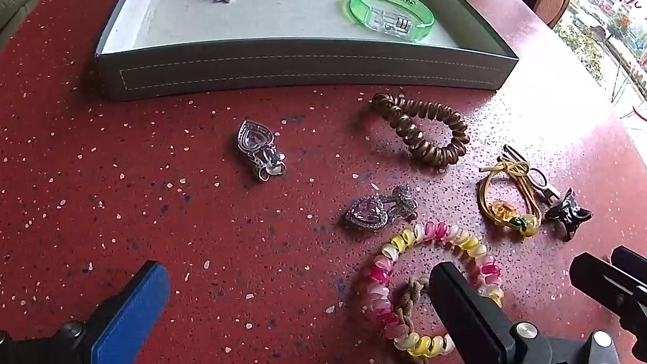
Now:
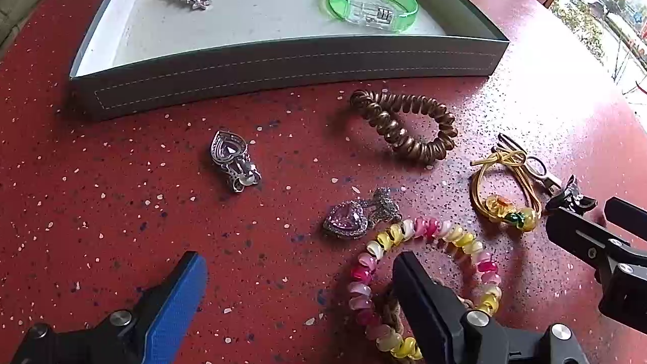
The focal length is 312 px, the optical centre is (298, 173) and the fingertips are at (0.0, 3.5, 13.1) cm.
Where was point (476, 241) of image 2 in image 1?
[481, 244]
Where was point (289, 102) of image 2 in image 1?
[312, 99]
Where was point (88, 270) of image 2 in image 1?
[102, 251]
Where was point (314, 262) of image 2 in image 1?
[335, 252]
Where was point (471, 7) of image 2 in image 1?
[484, 24]
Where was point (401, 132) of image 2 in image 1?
[419, 135]
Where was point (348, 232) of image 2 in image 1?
[370, 225]
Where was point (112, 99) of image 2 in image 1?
[136, 81]
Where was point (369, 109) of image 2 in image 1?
[390, 111]
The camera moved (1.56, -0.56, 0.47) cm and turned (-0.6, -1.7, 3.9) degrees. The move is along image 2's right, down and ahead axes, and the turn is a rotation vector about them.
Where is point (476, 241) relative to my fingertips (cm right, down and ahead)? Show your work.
In image 1: (481, 244)
Lens distortion: too large to triangulate
Depth ≈ 12.9 cm
Right of the camera ≈ 8.5 cm
Down from the camera ≈ 3.2 cm
From the fingertips = (right, down, depth) - fingertips = (8.5, 3.2, 12.9) - (0.0, 3.5, 13.1) = (8.5, -0.3, -0.2) cm
Between the fingers? no
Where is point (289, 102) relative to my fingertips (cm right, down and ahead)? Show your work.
In image 1: (312, 99)
Lens distortion: small
Without the rotation = (312, 99) rotated by (0.6, 1.7, -3.9) degrees = (316, 94)
Parallax in x = 316 - 289 = 27 px
Pixels from centre = 316 - 298 = 18 px
Depth = (focal length · move right - pixels from centre · move ahead) / parallax = (312 · 1.56 - 18 · 0.47) / 27 = (486.72 - 8.46) / 27 = 478.26 / 27 = 17.7 cm
Right of the camera = (x - centre x) · depth / focal length = (289 - 298) · 17.7 / 312 = -0.5 cm
Down from the camera = (y - centre y) · depth / focal length = (102 - 173) · 17.7 / 312 = -4.0 cm
From the fingertips = (right, down, depth) - fingertips = (-0.5, -4.0, 17.7) - (0.0, 3.5, 13.1) = (-0.5, -7.5, 4.6) cm
Between the fingers? no
